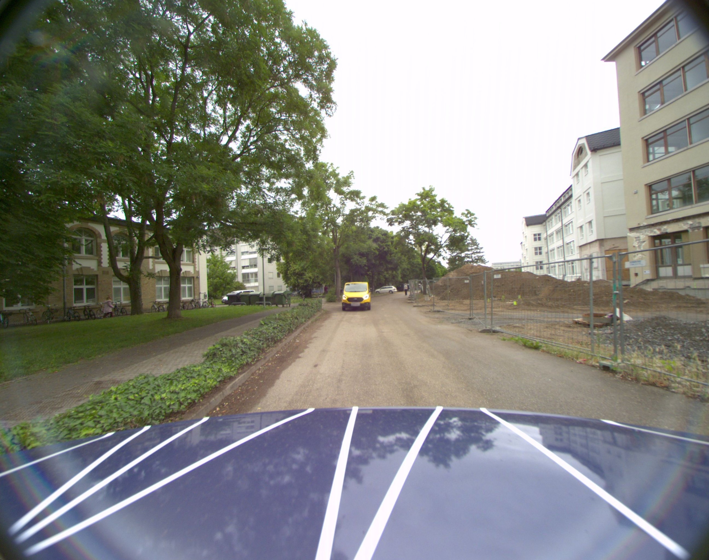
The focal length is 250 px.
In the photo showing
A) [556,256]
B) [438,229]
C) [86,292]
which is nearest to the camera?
[86,292]

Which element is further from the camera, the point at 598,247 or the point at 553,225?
the point at 553,225

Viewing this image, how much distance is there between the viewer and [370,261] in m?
30.5

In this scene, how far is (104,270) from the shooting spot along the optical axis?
62.8ft

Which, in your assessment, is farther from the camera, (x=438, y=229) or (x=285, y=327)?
(x=438, y=229)

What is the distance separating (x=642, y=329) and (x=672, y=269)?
21.3m

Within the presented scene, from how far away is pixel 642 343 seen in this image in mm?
5872

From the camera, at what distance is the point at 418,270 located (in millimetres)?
73223

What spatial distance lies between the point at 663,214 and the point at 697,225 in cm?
215

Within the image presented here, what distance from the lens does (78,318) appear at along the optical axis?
54.3 feet

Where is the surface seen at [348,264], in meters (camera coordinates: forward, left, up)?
(31.64, 0.92, 2.38)

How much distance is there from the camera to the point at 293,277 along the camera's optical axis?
129 feet

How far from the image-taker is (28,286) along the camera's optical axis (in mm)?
7914

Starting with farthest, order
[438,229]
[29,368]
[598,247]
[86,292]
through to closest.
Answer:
[598,247] > [438,229] > [86,292] > [29,368]

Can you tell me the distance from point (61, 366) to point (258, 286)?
49.9 m

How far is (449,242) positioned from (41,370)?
23.8 m

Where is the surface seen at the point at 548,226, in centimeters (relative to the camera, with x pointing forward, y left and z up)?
(6563, -5066, 1486)

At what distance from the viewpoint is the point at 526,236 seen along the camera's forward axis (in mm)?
74352

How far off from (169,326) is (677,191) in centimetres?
3807

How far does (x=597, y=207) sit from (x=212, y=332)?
42836 mm

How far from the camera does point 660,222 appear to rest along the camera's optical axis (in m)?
19.3

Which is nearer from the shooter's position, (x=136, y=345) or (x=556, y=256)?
(x=136, y=345)

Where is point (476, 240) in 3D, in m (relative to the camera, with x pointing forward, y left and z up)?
(79.67, -38.45, 13.53)
